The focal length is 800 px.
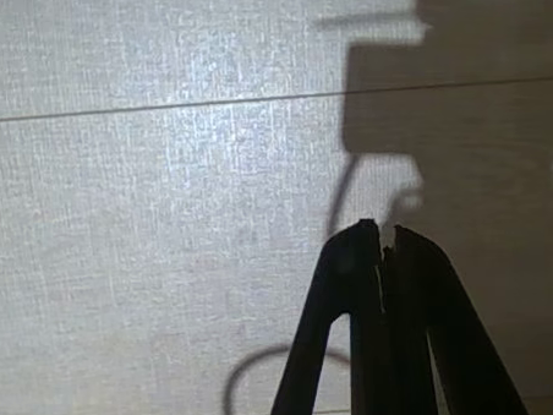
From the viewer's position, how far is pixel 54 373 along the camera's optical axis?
49.9 centimetres

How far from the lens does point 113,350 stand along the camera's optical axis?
494 mm

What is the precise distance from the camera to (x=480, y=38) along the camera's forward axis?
1.456 feet

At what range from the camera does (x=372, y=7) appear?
1.458ft

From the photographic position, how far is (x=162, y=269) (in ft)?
1.579

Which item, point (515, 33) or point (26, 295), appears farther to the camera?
point (26, 295)

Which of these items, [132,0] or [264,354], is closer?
[132,0]

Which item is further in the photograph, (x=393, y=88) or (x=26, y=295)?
(x=26, y=295)

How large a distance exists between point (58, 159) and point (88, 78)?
0.164ft

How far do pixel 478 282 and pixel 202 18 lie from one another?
0.720ft

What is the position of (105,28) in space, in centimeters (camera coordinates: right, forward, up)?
(-9.3, 45.5, 9.7)

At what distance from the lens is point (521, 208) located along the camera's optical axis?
461 mm

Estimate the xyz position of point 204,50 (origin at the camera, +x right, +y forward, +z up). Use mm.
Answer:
(-39, 454, 86)

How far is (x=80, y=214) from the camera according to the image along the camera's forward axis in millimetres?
478

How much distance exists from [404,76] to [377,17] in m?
0.035

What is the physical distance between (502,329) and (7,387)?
31.2cm

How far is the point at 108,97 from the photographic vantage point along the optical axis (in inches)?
18.21

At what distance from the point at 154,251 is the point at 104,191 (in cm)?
4.5

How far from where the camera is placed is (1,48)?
46.1cm

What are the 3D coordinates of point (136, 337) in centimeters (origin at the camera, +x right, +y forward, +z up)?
(-8.6, 49.1, -8.0)

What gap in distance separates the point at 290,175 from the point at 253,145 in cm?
2.7
